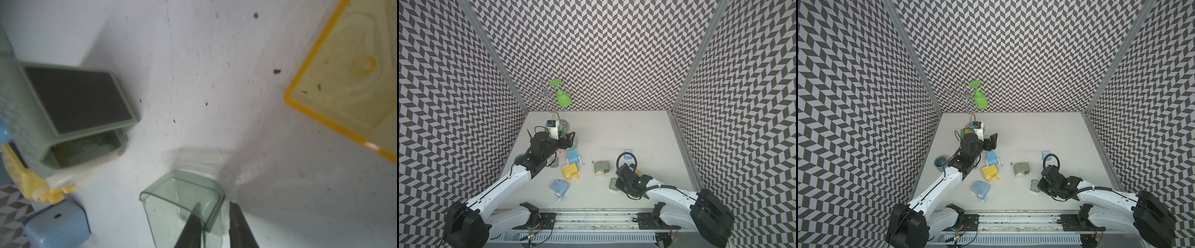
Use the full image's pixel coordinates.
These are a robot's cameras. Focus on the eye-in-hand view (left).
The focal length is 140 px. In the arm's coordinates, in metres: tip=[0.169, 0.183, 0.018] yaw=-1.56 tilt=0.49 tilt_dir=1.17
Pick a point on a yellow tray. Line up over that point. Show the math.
Yellow tray: pixel (348, 71)
Spot straight below the gripper: (212, 208)
Error right in the image ≈ 0.056 m
Error up in the image ≈ 0.080 m
Image right, in the arm's axes = (cos(yaw), sin(yaw)) = (cos(-1.56), sin(-1.56)) = (0.011, -1.000)
Image up, in the arm's axes = (-sin(yaw), cos(yaw)) = (1.000, 0.011)
Move = error right × image right + error up × image up = 0.056 × (0.011, -1.000) + 0.080 × (1.000, 0.011) = (0.081, -0.055) m
Goal = tip + move = (0.169, 0.183) + (0.081, -0.055) = (0.250, 0.128) m
Distance to move = √(0.081² + (-0.055)²) = 0.098 m
Lined up before the move (within 0.02 m)? 0.098 ≥ 0.02, so no
